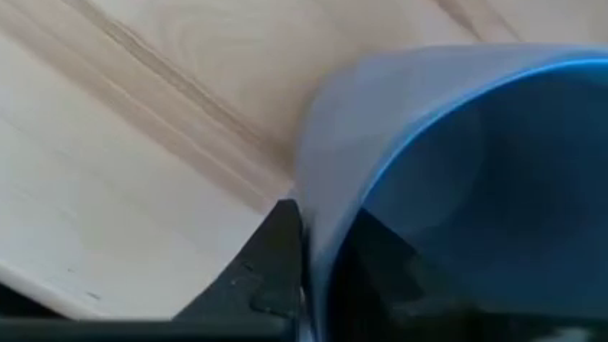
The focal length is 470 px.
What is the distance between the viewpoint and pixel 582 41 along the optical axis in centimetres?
20.4

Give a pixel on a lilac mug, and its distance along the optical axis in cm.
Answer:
(524, 183), 16.2 cm

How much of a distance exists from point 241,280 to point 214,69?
104 millimetres

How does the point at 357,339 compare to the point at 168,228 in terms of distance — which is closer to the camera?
the point at 357,339

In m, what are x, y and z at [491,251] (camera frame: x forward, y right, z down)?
(0.161, 0.061, 0.026)

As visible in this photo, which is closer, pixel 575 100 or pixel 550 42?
pixel 575 100

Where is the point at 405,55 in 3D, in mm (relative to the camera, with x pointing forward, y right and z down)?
(171, 36, -42)

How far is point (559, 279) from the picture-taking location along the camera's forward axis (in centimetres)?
13.7

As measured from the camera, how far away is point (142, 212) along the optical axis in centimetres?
16.2

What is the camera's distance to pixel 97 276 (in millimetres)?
163

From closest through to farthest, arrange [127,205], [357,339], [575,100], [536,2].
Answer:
[357,339] → [575,100] → [127,205] → [536,2]

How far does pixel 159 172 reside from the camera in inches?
6.29

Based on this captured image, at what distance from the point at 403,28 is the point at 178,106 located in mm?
88

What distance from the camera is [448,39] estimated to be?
0.18 meters

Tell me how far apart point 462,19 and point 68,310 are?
0.18 meters

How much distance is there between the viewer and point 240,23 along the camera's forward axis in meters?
0.15

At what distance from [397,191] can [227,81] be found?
7.6 centimetres

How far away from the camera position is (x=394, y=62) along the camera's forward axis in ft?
0.53
